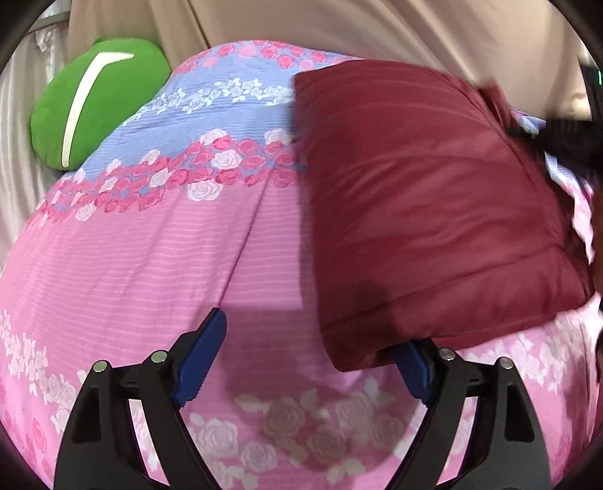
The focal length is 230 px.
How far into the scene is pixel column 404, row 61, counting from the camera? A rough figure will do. 0.35 meters
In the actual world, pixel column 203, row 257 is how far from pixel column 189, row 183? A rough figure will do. 0.10 meters
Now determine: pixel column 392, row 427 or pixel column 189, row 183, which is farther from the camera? Pixel column 189, row 183
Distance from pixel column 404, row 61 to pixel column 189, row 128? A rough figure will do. 0.46 meters
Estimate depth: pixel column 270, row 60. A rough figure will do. 0.35 meters
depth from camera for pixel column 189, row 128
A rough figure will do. 0.29 meters
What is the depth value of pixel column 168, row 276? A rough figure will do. 0.15 meters
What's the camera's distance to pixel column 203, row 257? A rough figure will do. 0.17 meters
